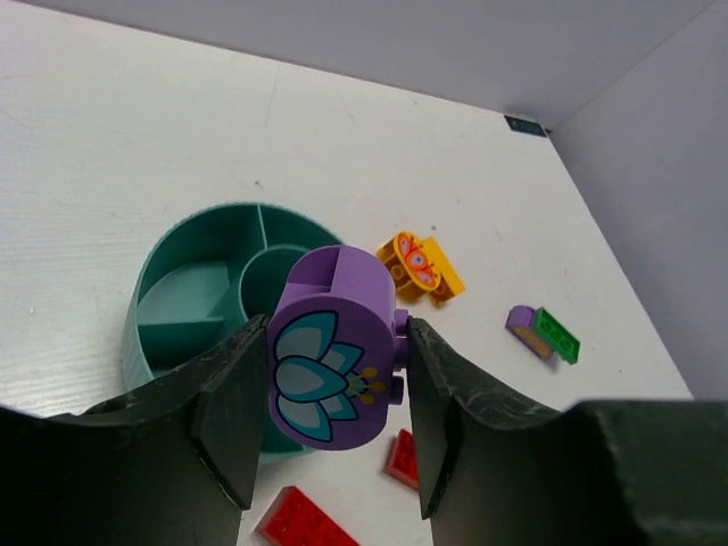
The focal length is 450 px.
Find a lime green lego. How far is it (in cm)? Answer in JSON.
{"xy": [547, 327], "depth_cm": 48.6}
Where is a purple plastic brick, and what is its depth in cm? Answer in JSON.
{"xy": [334, 344], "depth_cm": 13.0}
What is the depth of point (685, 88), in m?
0.677
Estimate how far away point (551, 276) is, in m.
0.592
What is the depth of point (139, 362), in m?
0.205
